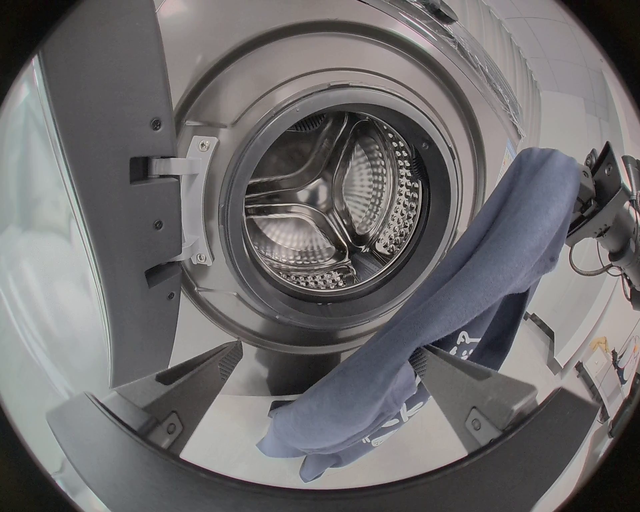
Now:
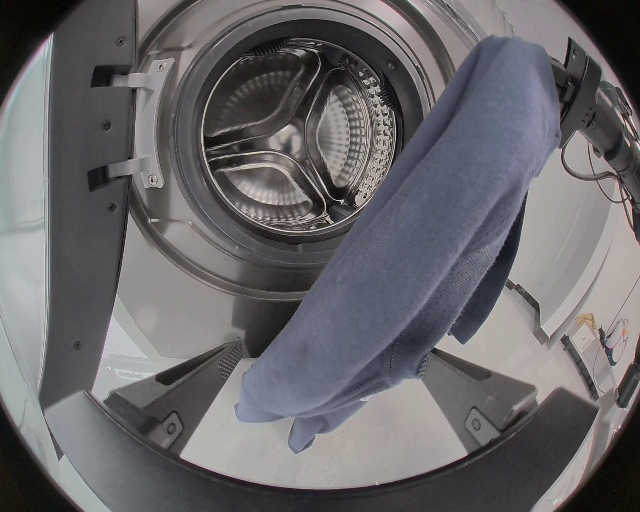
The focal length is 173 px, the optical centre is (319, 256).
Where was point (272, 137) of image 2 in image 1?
[301, 191]
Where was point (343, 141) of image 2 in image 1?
[366, 192]
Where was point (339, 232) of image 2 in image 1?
[364, 292]
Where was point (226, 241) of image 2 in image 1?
[266, 309]
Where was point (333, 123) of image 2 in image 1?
[358, 174]
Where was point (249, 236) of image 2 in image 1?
[287, 304]
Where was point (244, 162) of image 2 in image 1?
[272, 211]
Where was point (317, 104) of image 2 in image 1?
[344, 158]
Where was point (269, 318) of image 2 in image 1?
[296, 367]
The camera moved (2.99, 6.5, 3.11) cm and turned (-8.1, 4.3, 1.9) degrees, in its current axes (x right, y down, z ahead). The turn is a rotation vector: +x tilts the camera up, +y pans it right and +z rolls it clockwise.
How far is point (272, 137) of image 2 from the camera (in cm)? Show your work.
In image 1: (301, 191)
Lens distortion: too large to triangulate
Depth by eye ~ 38.0 cm
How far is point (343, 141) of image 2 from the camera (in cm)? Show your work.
In image 1: (366, 192)
Lens distortion: too large to triangulate
Depth by eye ~ 45.0 cm
